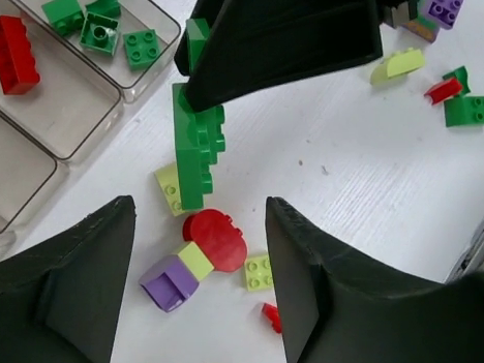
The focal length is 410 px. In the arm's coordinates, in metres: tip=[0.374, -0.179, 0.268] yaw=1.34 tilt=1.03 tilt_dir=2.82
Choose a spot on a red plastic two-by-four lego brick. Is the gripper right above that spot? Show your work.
Red plastic two-by-four lego brick: pixel (8, 41)
Where the gripper would land: (189, 206)
Error right in the image ≈ -0.144 m
Error up in the image ≈ 0.147 m
Image right, in the arm's axes = (cos(yaw), sin(yaw)) = (cos(1.34), sin(1.34)) = (0.229, 0.973)
Image up, in the arm's axes = (-sin(yaw), cos(yaw)) = (-0.973, 0.229)
Move = error right × image right + error up × image up = -0.144 × (0.229, 0.973) + 0.147 × (-0.973, 0.229) = (-0.176, -0.106) m
Target = tip + move = (0.374, -0.179) + (-0.176, -0.106) = (0.198, -0.285) m
Distance to move = √((-0.176)² + (-0.106)²) = 0.205 m
Lined up (within 0.02 m)? 0.205 ≥ 0.02, so no
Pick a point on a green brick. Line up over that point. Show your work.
Green brick: pixel (63, 12)
Where the gripper would land: (189, 206)
Error right in the image ≈ -0.100 m
Error up in the image ≈ 0.179 m
Image right, in the arm's axes = (cos(yaw), sin(yaw)) = (cos(1.34), sin(1.34)) = (0.229, 0.973)
Image up, in the arm's axes = (-sin(yaw), cos(yaw)) = (-0.973, 0.229)
Move = error right × image right + error up × image up = -0.100 × (0.229, 0.973) + 0.179 × (-0.973, 0.229) = (-0.197, -0.056) m
Target = tip + move = (0.374, -0.179) + (-0.197, -0.056) = (0.177, -0.235) m
Distance to move = √((-0.197)² + (-0.056)²) = 0.205 m
Lined up before moving (within 0.02 m)? 0.205 ≥ 0.02, so no
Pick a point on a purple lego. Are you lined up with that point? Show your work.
Purple lego: pixel (170, 283)
Where the gripper would land: (189, 206)
Error right in the image ≈ 0.000 m
Error up in the image ≈ -0.062 m
Image right, in the arm's axes = (cos(yaw), sin(yaw)) = (cos(1.34), sin(1.34)) = (0.229, 0.973)
Image up, in the arm's axes = (-sin(yaw), cos(yaw)) = (-0.973, 0.229)
Move = error right × image right + error up × image up = 0.000 × (0.229, 0.973) + (-0.062) × (-0.973, 0.229) = (0.060, -0.014) m
Target = tip + move = (0.374, -0.179) + (0.060, -0.014) = (0.434, -0.193) m
Distance to move = √(0.060² + (-0.014)²) = 0.062 m
Lined up (within 0.02 m)? 0.062 ≥ 0.02, so no
